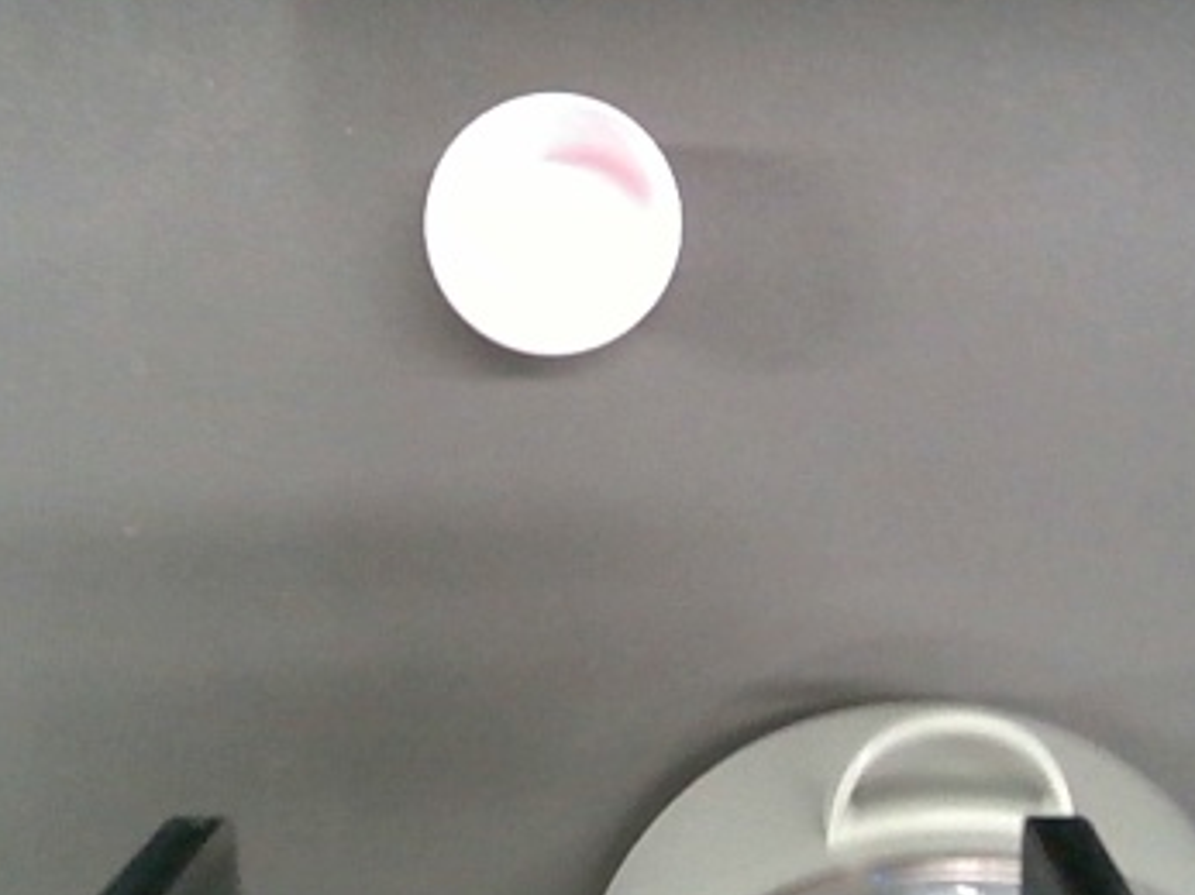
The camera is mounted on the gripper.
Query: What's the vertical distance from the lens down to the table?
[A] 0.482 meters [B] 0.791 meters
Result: A
